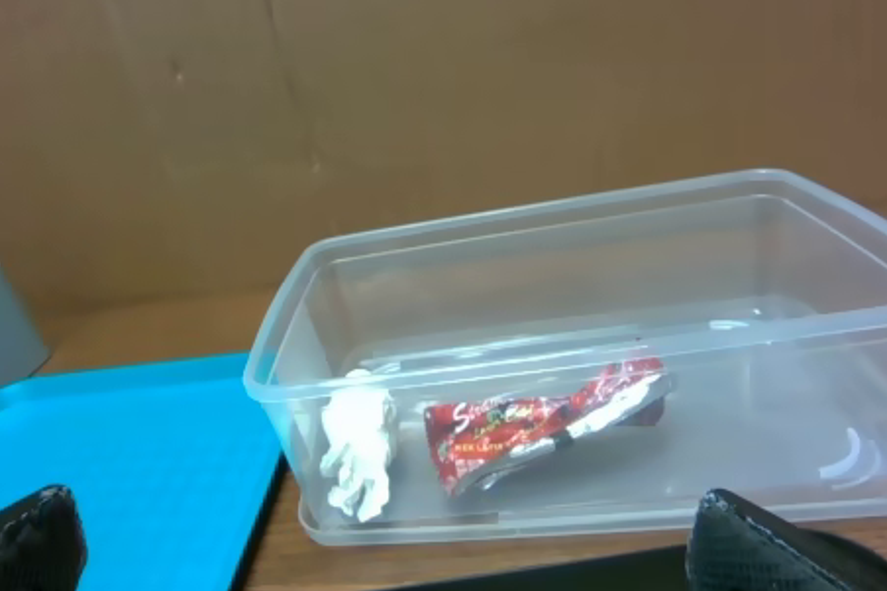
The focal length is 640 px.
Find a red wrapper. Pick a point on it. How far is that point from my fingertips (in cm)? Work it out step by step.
Where the fingertips would meet: pixel (382, 522), depth ≈ 9.5 cm
Red wrapper: pixel (491, 434), depth ≈ 29.5 cm
Ahead = object depth - fingertip depth = 29.5 - 9.5 = 20.0 cm
Right of the fingertips ≈ 5.0 cm
Down from the fingertips ≈ 3.3 cm
Straight-line distance = sqrt(ahead^2 + right^2 + down^2) = sqrt(20.0^2 + 5.0^2 + 3.3^2) = 20.9 cm
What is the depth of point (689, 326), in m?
0.439
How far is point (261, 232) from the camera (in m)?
0.643
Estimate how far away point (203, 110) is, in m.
0.592
